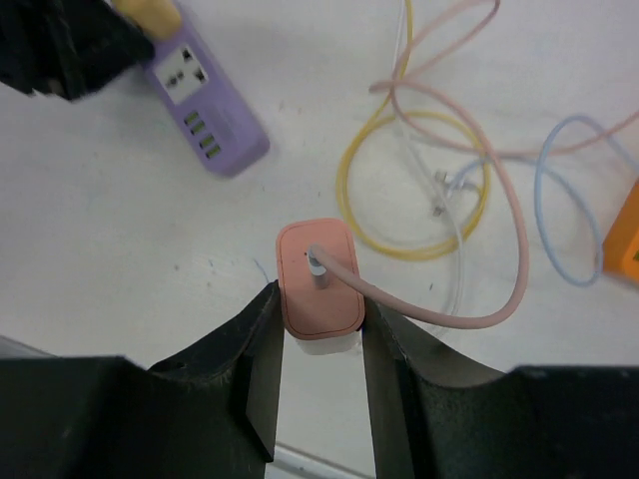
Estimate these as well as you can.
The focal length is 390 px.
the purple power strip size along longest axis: 11.0 cm.
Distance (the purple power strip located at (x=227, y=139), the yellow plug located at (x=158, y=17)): 9.5 cm.
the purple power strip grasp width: 5.0 cm.
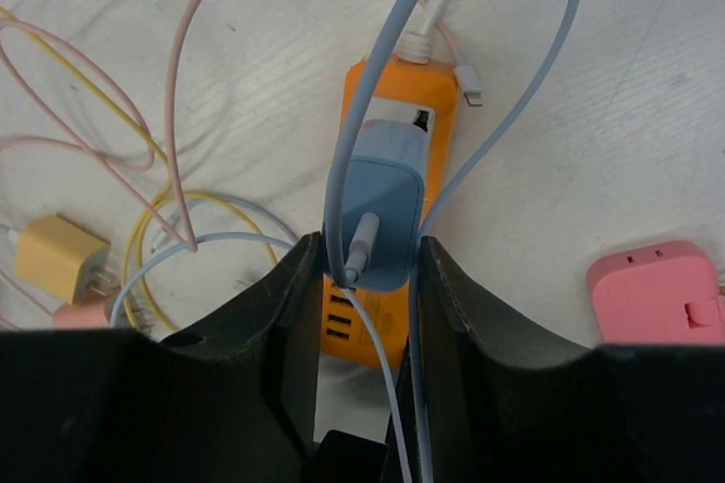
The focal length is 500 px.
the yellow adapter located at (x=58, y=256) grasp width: 4.8 cm.
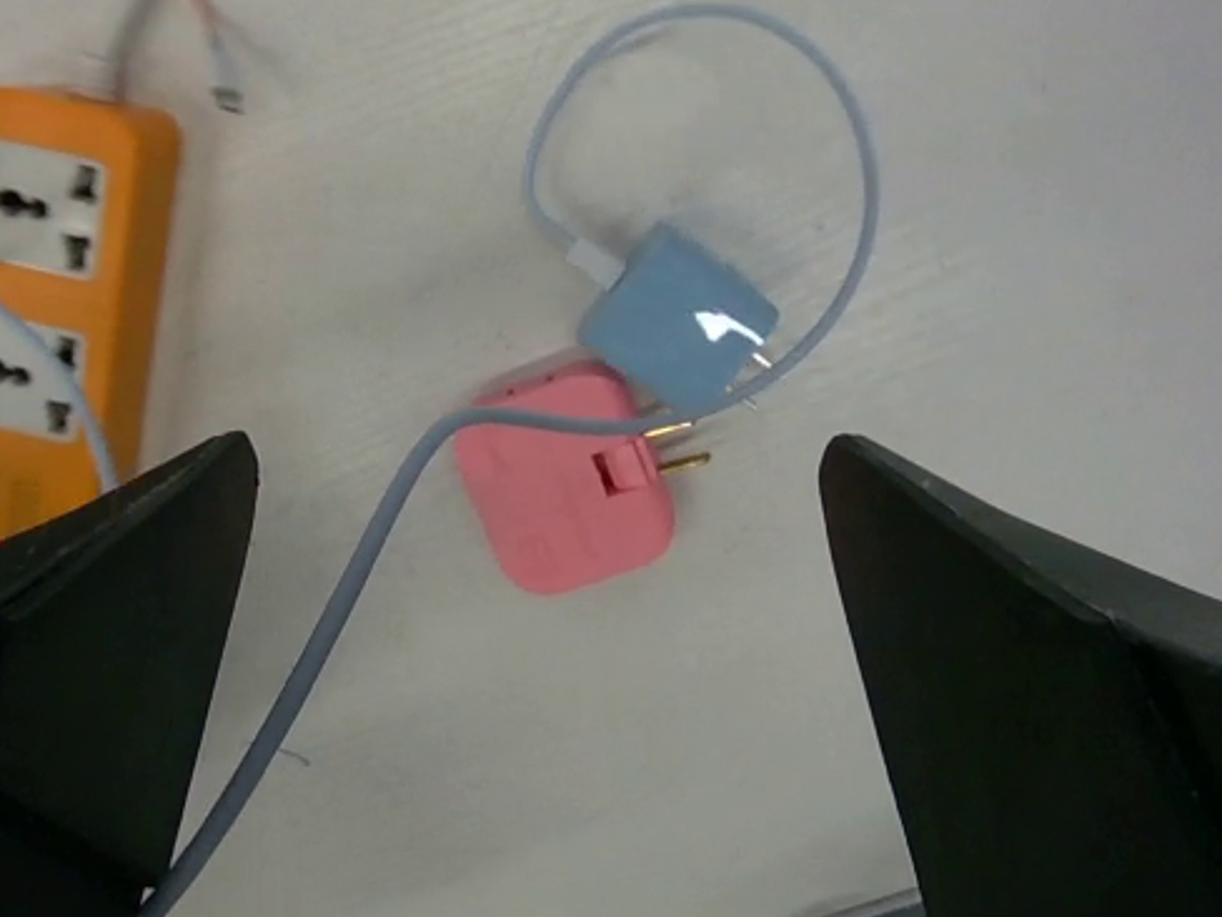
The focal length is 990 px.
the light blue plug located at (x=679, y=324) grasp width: 4.3 cm.
